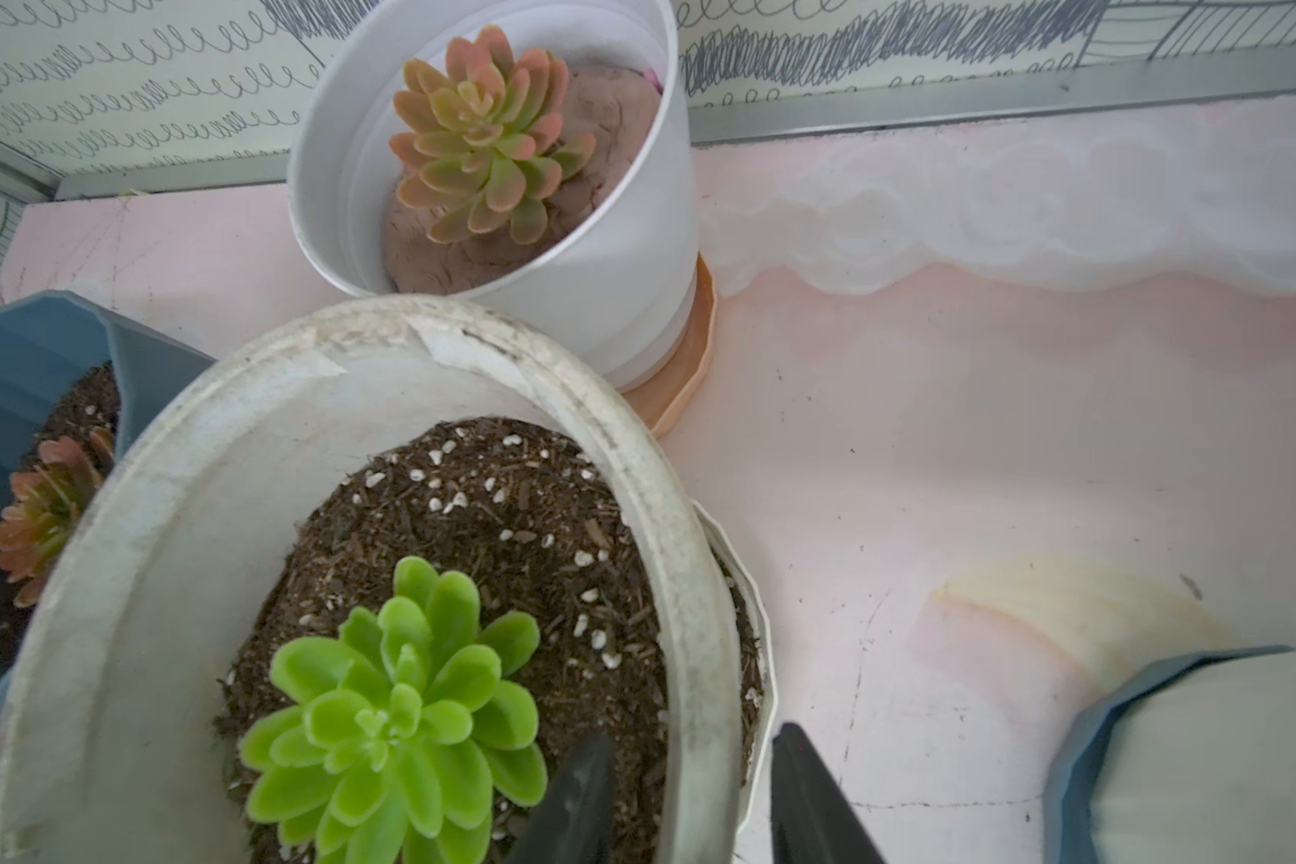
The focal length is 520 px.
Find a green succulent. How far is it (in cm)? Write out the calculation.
Location: (406, 727)
Endpoints: (331, 638), (486, 851)
Apparent span = sqrt((486 - 331)^2 + (851 - 638)^2) = 263 px
Real span ≈ 5.3 cm
Distance = focal length * real span / apparent span = 520 * 5.3 / 263 = 10.5 cm
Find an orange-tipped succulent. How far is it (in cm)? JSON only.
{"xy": [488, 160], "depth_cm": 15.8}
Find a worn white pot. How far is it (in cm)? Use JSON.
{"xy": [115, 821], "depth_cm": 12.4}
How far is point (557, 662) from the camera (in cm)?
12.6
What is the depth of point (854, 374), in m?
0.23
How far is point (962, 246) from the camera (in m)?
0.23
